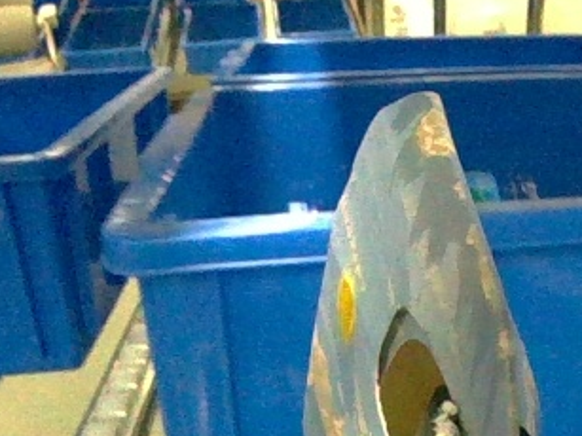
Q: I want to know how far pixel [463, 355] is from the camera. [metres]
A: 0.085 m
Q: what is distance of pixel [218, 374] to the camera
[metres]
A: 0.306 m
Q: how far apart pixel [40, 194] and pixel [376, 332]
[metres]
A: 0.468 m
Q: Give an estimate of the distance between pixel [218, 374] and pixel [6, 173]. [metres]
A: 0.296 m
Q: Give me the depth of pixel [40, 194]. [metres]
A: 0.553 m
